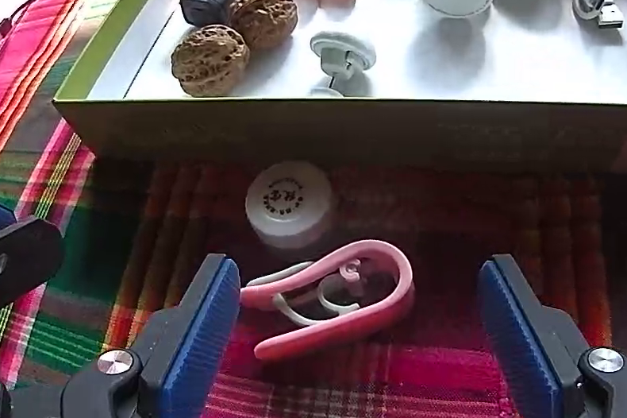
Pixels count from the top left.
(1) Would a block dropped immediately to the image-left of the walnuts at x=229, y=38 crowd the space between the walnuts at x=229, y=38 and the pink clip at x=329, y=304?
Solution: no
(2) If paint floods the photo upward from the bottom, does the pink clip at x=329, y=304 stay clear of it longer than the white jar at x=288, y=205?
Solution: no
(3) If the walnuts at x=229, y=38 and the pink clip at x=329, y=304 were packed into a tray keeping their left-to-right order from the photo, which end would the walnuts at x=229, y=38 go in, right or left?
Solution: left
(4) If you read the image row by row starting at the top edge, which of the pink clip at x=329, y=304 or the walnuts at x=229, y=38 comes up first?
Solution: the walnuts
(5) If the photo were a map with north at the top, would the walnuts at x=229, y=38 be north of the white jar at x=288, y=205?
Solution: yes
